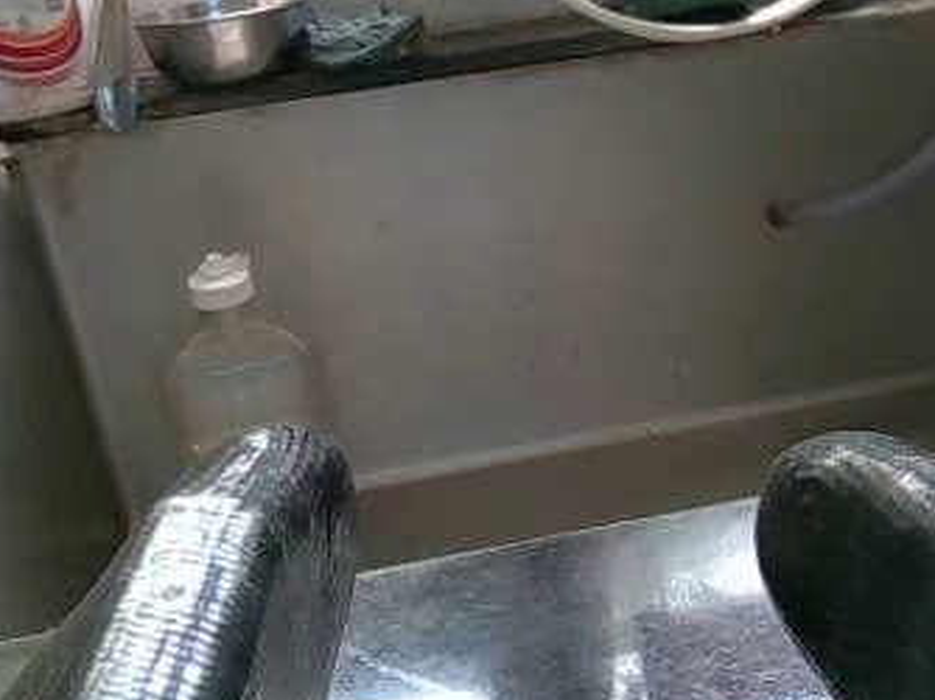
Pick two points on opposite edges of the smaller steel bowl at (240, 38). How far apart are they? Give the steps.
Actual size: about 7.5 cm
Endpoints: (149, 50), (304, 31)
Size in the image = sqrt((304 - 149)^2 + (50 - 31)^2) = 156 px
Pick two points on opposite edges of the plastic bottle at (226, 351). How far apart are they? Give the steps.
Actual size: about 5.7 cm
Endpoints: (172, 364), (292, 336)
Size in the image = sqrt((292 - 172)^2 + (364 - 336)^2) = 123 px
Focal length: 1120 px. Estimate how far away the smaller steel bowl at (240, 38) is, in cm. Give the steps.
Depth = focal length * actual size / size in the image = 1120 * 7.5 / 156 = 53.8 cm
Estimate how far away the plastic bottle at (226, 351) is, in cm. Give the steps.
Depth = focal length * actual size / size in the image = 1120 * 5.7 / 123 = 51.9 cm
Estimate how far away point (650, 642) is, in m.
0.151
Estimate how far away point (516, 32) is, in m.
0.566
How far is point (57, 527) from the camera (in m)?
0.485
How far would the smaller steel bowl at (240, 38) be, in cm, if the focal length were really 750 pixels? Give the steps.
Depth = focal length * actual size / size in the image = 750 * 7.5 / 156 = 36.1 cm
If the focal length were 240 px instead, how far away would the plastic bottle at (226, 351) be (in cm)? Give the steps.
Depth = focal length * actual size / size in the image = 240 * 5.7 / 123 = 11.1 cm
